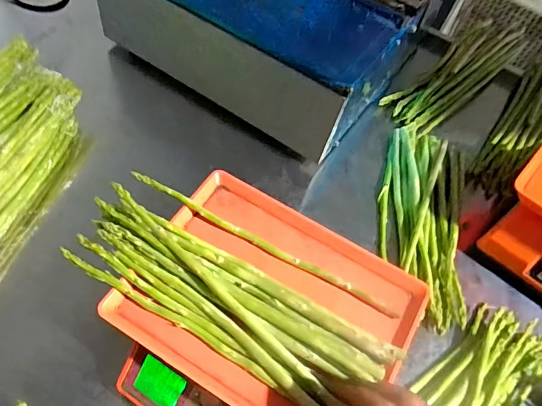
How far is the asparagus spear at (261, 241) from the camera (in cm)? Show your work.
Opposite edges: (132, 174), (398, 316)
True size ≈ 35.2 cm
Apparent size = √((398 − 132)² + (316 − 174)²) = 302 px
Focal length ≈ 410 px
Depth = focal length × true size ÷ apparent size = 410 × 35.2 ÷ 302 = 47.8 cm
